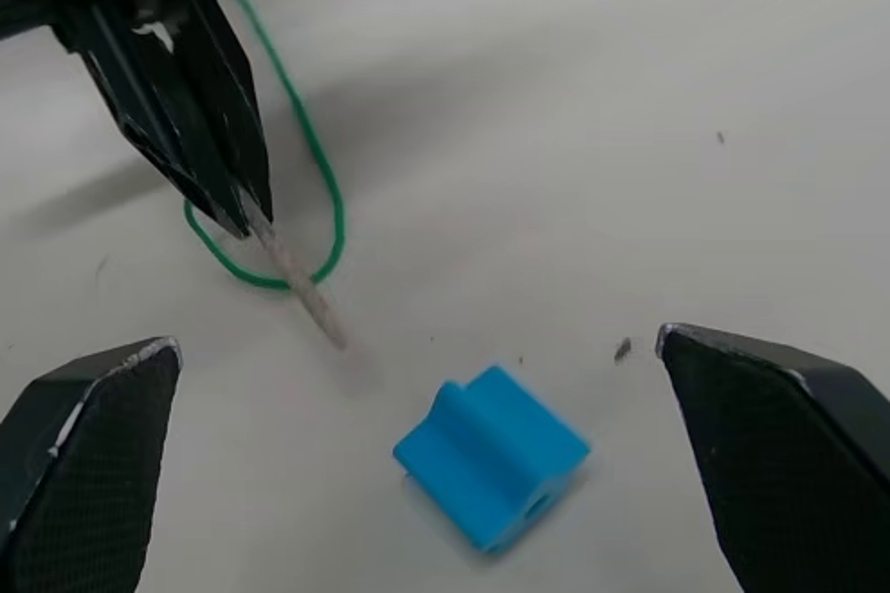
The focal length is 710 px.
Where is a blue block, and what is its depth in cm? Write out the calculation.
Position in the image: (492, 456)
Endpoints: (433, 409), (547, 509)
Apparent size = sqrt((547 - 433)**2 + (509 - 409)**2) = 152 px
Real size ~ 3.3 cm
Depth = focal length * real size / apparent size = 710 * 3.3 / 152 = 15.4 cm
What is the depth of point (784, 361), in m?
0.08
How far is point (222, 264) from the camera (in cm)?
20.9
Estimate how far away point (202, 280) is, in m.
0.21
